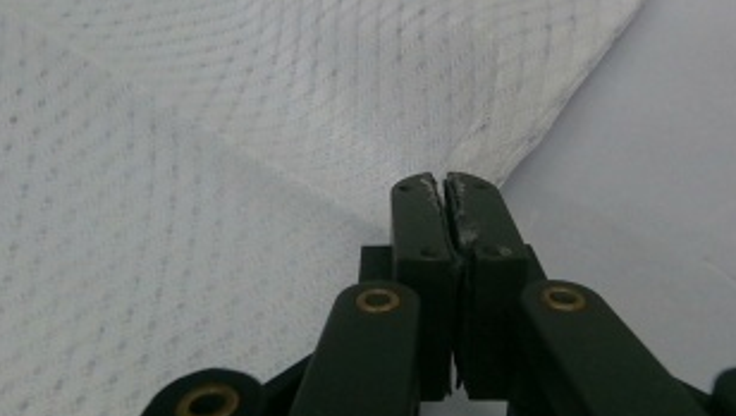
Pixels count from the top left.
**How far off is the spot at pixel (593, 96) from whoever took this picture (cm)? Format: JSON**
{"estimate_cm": 13.0}

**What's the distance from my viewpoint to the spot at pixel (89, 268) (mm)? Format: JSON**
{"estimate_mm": 140}

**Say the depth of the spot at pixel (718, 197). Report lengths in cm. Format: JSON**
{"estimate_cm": 11.3}

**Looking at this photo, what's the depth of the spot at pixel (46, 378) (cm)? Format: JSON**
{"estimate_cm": 13.0}

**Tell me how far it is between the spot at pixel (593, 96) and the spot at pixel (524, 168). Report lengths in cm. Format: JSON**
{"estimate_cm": 3.2}

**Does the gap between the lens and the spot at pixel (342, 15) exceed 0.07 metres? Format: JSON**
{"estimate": true}

